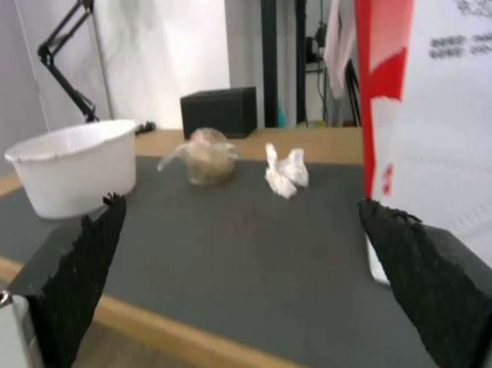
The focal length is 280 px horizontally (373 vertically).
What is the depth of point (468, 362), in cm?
7.2
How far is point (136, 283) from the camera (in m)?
0.321
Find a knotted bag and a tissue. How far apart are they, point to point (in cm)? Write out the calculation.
Knotted bag: at (207, 157), depth ≈ 49.1 cm
Tissue: at (285, 167), depth ≈ 47.6 cm
Gap across the image ≈ 13.5 cm
Depth gap = 49.1 - 47.6 = 1.5 cm
Total distance = sqrt(gap across the image^2 + depth gap^2) = sqrt(13.5^2 + 1.5^2) = 13.6 cm
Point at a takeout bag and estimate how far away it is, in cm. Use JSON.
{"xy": [435, 114], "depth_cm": 21.7}
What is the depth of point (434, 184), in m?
0.226
